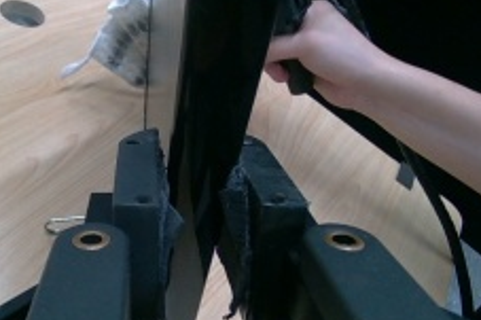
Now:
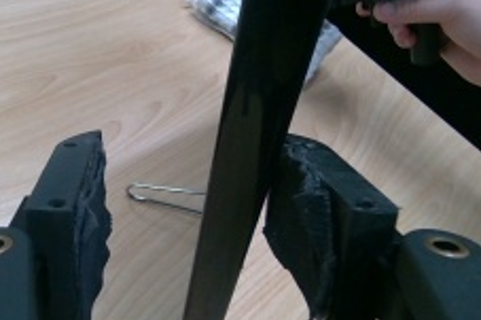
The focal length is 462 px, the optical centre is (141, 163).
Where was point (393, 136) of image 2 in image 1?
[303, 145]
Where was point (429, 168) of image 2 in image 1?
[338, 172]
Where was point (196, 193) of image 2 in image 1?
hidden
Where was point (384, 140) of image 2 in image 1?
[296, 150]
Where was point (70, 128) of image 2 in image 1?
out of view
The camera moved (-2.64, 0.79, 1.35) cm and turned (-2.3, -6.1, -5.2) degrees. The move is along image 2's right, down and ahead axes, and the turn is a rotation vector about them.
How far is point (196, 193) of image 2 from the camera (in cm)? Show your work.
Same point in image 1: hidden, so can't triangulate
Depth by eye ≈ 34.9 cm
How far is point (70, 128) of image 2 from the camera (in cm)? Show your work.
Same point in image 1: out of view, so can't triangulate
Depth by eye ≈ 34.8 cm
